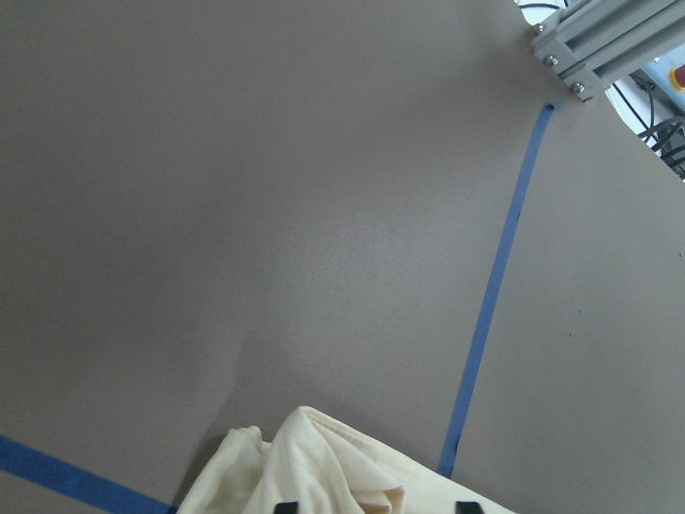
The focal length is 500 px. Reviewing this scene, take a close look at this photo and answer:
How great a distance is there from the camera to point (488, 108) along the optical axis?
13.79 inches

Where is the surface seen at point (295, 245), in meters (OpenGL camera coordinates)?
(-0.024, 0.007, -0.254)

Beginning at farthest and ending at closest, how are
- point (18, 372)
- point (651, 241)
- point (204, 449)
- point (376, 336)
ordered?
point (651, 241) > point (376, 336) > point (204, 449) > point (18, 372)

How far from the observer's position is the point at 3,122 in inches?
7.98

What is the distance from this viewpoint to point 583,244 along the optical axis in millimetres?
369

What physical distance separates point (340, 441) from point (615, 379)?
0.240m

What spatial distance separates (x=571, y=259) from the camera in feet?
1.174

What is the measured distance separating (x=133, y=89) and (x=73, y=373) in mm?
129

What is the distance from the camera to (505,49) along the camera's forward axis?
0.374m

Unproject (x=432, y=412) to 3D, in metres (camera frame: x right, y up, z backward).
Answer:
(0.049, -0.083, -0.271)

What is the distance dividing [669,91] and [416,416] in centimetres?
63.8

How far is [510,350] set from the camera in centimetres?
30.9

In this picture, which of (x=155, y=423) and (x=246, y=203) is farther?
(x=246, y=203)

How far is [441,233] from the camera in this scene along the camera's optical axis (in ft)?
0.997

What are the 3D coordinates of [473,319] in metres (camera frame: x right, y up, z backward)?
(0.079, -0.036, -0.301)

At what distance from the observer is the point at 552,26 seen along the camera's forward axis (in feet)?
1.216

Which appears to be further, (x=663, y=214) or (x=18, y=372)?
(x=663, y=214)

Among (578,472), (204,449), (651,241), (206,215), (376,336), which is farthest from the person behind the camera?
(651,241)

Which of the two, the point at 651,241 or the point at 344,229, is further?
the point at 651,241

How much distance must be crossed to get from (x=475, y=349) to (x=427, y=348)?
0.118 feet

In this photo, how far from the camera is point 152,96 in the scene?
235 millimetres

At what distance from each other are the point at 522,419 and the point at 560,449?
36 millimetres

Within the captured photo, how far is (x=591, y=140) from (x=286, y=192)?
0.914 feet
